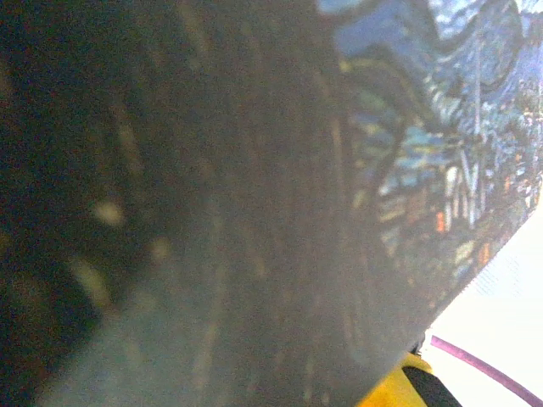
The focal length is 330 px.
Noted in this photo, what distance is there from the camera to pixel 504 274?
2.234 feet

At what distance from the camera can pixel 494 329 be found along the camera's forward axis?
2.178ft

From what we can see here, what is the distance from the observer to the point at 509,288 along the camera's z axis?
67.4 cm

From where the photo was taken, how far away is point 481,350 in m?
0.660

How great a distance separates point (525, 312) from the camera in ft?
2.166
